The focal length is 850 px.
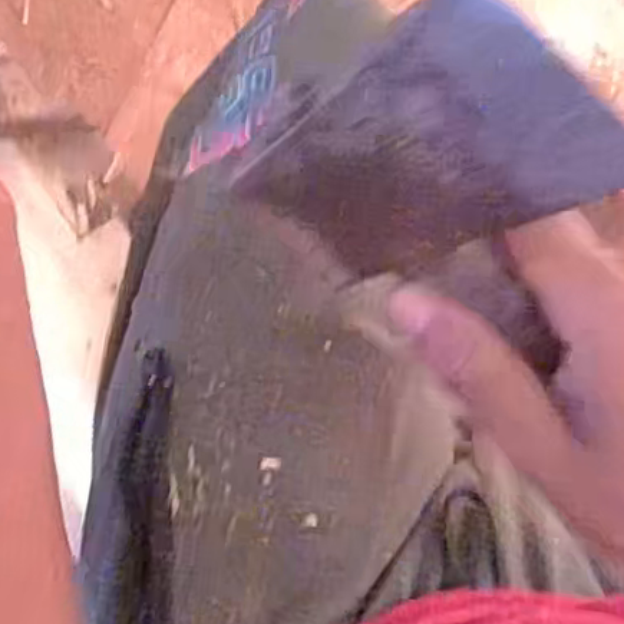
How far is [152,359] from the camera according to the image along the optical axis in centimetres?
41.7

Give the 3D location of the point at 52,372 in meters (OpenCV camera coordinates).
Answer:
(-0.149, 0.033, 0.493)

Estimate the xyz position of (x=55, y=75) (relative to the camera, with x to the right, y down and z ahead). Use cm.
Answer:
(-36.8, -33.7, 117.3)

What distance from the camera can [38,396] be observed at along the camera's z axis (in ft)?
1.189

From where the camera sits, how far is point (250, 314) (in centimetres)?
40.4

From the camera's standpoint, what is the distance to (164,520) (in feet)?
1.262

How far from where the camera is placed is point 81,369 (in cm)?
49.7

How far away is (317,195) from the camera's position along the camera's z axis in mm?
239

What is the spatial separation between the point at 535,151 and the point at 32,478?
0.818ft

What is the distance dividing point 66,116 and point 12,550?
26.5cm

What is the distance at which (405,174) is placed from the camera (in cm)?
22.3

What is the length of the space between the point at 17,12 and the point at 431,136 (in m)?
1.121

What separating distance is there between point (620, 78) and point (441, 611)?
1080mm

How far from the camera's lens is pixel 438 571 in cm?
40.4

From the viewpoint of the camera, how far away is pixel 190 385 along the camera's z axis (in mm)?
400

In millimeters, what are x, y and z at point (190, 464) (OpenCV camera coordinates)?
(-54, 65, 387)
